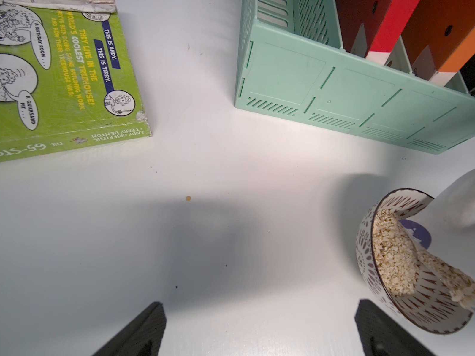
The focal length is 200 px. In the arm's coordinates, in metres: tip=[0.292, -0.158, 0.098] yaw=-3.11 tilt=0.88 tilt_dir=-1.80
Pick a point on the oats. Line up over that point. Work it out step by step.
Oats: at (394, 255)
Going straight down, the gripper lands at: (231, 290)
Gap right in the picture ≈ 0.161 m
Gap up in the picture ≈ 0.028 m
Picture right, in the arm's axes = (cos(yaw), sin(yaw)) = (cos(-3.11), sin(-3.11)) = (-1.000, -0.032)
Picture up, in the arm's axes = (-sin(yaw), cos(yaw)) = (0.032, -1.000)
Move = gap right * picture right + gap up * picture up = 0.161 * (-1.000, -0.032) + 0.028 * (0.032, -1.000) = (-0.160, -0.033) m
Goal = tip + move = (0.292, -0.158) + (-0.160, -0.033) = (0.132, -0.191) m
Length of the move = sqrt((-0.160)^2 + (-0.033)^2) = 0.163 m
Already lined up (within 0.02 m)? 0.163 >= 0.02, so no
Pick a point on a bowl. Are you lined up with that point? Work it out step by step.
Bowl: at (414, 308)
Going straight down, the gripper lands at: (231, 290)
Gap right in the picture ≈ 0.162 m
Gap up in the picture ≈ -0.015 m
Picture right, in the arm's axes = (cos(yaw), sin(yaw)) = (cos(-3.11), sin(-3.11)) = (-1.000, -0.032)
Picture up, in the arm's axes = (-sin(yaw), cos(yaw)) = (0.032, -1.000)
Move = gap right * picture right + gap up * picture up = 0.162 * (-1.000, -0.032) + (-0.015) * (0.032, -1.000) = (-0.162, 0.010) m
Goal = tip + move = (0.292, -0.158) + (-0.162, 0.010) = (0.130, -0.148) m
Length of the move = sqrt((-0.162)^2 + 0.010^2) = 0.162 m
Lined up (within 0.02 m)? 0.162 >= 0.02, so no
